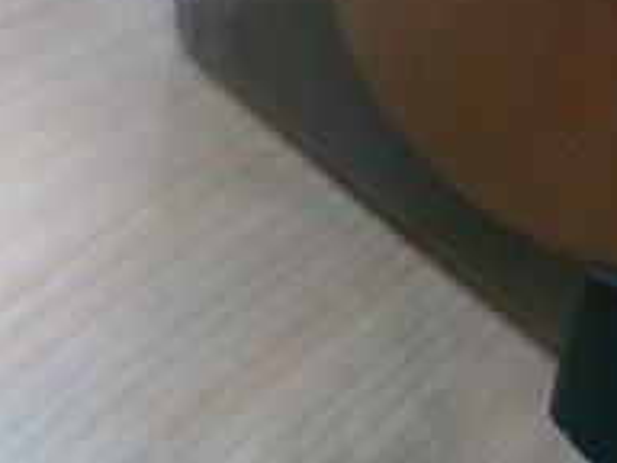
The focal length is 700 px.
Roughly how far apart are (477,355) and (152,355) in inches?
2.81

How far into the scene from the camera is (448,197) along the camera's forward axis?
0.165 metres

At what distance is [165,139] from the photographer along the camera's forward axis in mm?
182

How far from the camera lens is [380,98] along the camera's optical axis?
0.163 m

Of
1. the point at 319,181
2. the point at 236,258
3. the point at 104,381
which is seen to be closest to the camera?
the point at 104,381

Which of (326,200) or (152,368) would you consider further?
(326,200)

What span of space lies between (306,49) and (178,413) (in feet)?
0.297

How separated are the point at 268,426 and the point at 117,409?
0.101 ft

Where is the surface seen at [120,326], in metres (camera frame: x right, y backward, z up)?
(-0.041, -0.147, -0.021)

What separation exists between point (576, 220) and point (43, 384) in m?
0.110

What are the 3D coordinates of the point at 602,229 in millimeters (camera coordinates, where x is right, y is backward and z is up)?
(53, -143, 0)

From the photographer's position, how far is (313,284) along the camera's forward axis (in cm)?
16.5

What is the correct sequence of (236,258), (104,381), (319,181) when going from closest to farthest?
(104,381) → (236,258) → (319,181)

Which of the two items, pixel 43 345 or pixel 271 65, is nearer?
pixel 43 345

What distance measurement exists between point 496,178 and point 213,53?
0.087 meters

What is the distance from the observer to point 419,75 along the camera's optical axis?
0.152 m

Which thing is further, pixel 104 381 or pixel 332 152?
pixel 332 152

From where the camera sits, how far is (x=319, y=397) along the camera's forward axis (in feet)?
0.485

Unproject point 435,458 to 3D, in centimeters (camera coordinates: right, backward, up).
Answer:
(2.5, -14.6, -4.6)

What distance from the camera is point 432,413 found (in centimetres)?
15.2

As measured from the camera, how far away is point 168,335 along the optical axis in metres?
0.148

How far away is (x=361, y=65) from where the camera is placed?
0.162m

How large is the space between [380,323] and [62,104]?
0.101 m
